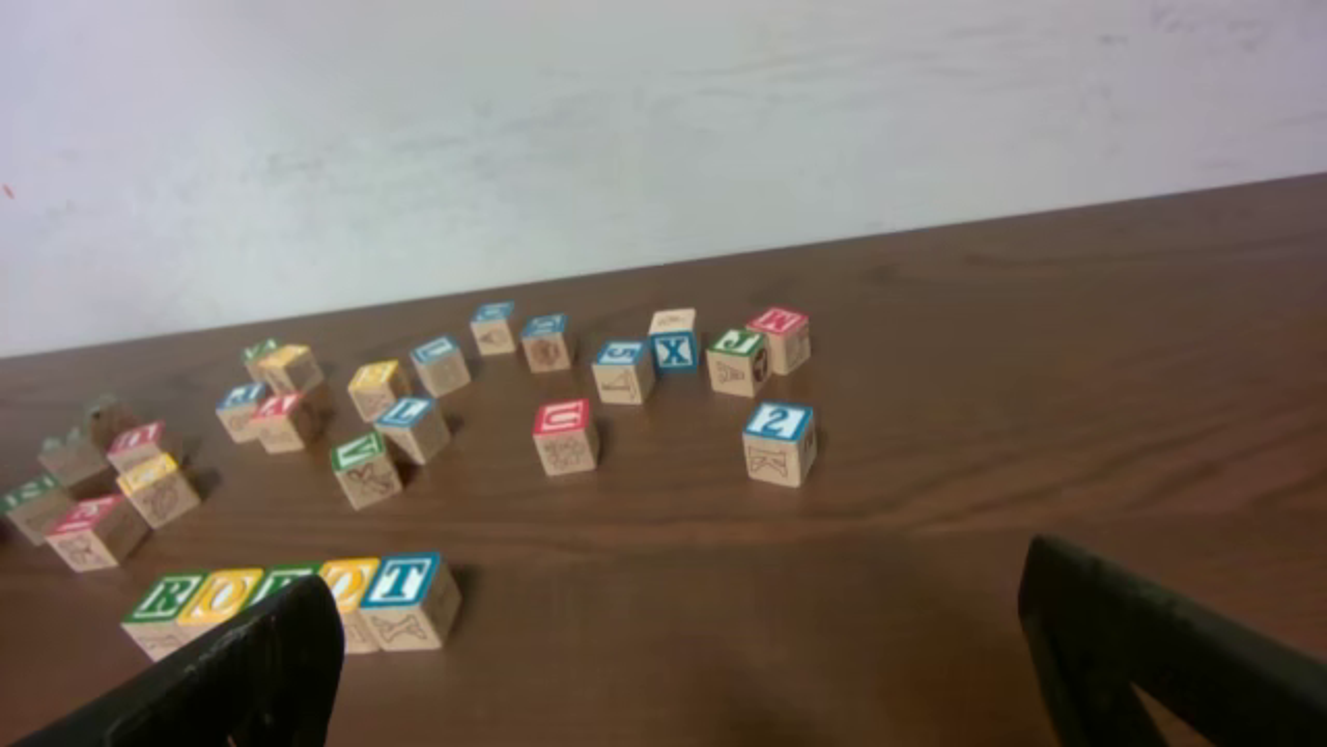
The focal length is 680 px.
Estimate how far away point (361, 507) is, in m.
0.40
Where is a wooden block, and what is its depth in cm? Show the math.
Position in the image: (780, 428)
Edges: (779, 403), (779, 484)
Size in the image = 484 - 403 = 81 px
Real size ≈ 4.2 cm
Depth = focal length × real size / size in the image = 680 × 4.2 / 81 = 35.3 cm
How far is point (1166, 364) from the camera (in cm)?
37.6
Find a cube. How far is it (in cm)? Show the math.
Position in the image: (625, 372)
Edges: (624, 341), (624, 403)
Size in the image = 403 - 341 = 62 px
Real size ≈ 4.0 cm
Depth = focal length × real size / size in the image = 680 × 4.0 / 62 = 43.9 cm
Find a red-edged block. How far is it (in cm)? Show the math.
Position in the image: (98, 532)
Edges: (74, 509), (124, 559)
Size in the image = √((124 - 74)² + (559 - 509)²) = 71 px
Real size ≈ 4.1 cm
Depth = focal length × real size / size in the image = 680 × 4.1 / 71 = 39.3 cm
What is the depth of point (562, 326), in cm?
48.6
